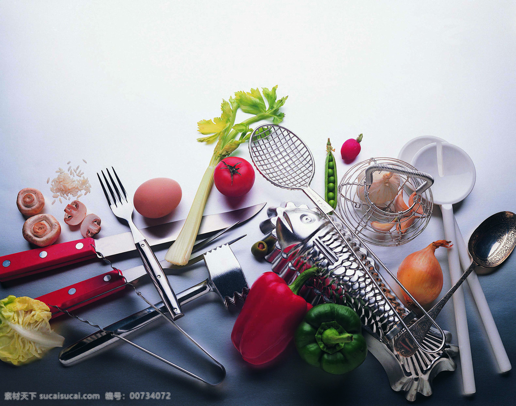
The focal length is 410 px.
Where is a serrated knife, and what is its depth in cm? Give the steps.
Pixel: (107, 284)
Opposite edges: (38, 299), (243, 235)
Size in the image = √((243 - 38)² + (299 - 235)²) = 215 px
Actual size ≈ 24.2 cm
Distance from the camera = focal length × actual size / size in the image = 410 × 24.2 / 215 = 46.1 cm
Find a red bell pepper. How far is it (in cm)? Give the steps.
Pixel: (270, 317)
Opposite edges: (244, 359), (311, 268)
Size in the image = √((311 - 244)² + (359 - 268)²) = 113 px
Actual size ≈ 12.0 cm
Distance from the camera = focal length × actual size / size in the image = 410 × 12.0 / 113 = 43.5 cm
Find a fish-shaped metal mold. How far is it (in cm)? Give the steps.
Pixel: (353, 290)
Opposite edges: (274, 208), (431, 379)
Size in the image = √((431 - 274)² + (379 - 208)²) = 232 px
Actual size ≈ 25.4 cm
Distance from the camera = focal length × actual size / size in the image = 410 × 25.4 / 232 = 44.9 cm
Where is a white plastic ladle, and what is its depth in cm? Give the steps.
Pixel: (444, 195)
Opposite edges: (443, 144), (469, 393)
Size in the image = √((469 - 443)² + (393 - 144)²) = 250 px
Actual size ≈ 32.4 cm
Distance from the camera = focal length × actual size / size in the image = 410 × 32.4 / 250 = 53.1 cm
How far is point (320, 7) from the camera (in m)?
0.727
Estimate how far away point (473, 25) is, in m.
0.721
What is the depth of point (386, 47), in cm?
69.3
